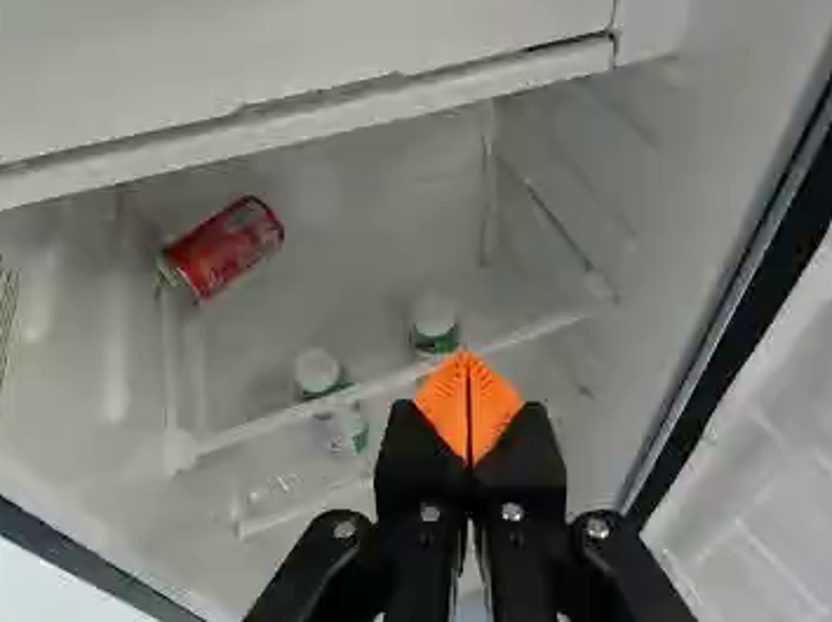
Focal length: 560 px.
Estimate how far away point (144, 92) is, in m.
0.24
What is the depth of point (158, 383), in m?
0.45
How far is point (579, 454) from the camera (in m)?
0.72
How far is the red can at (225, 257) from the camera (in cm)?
56.8
